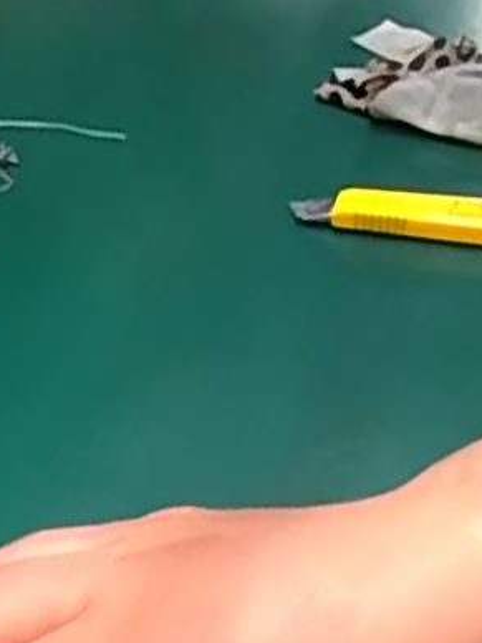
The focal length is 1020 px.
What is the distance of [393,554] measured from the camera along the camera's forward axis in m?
0.225

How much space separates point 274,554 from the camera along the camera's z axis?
0.220 meters

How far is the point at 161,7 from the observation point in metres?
0.530

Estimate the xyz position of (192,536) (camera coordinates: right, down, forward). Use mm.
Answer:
(-11, 48, 224)

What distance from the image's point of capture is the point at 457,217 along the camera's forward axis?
0.382m

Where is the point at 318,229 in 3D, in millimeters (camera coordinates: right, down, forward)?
(31, -35, 404)

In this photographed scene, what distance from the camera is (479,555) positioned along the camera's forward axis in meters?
0.226

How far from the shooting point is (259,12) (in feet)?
1.685

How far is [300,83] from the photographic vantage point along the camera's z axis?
1.576ft

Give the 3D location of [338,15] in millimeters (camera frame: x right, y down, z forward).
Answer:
(49, -151, 526)

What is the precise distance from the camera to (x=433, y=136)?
434 mm

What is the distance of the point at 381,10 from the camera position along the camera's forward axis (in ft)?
1.735
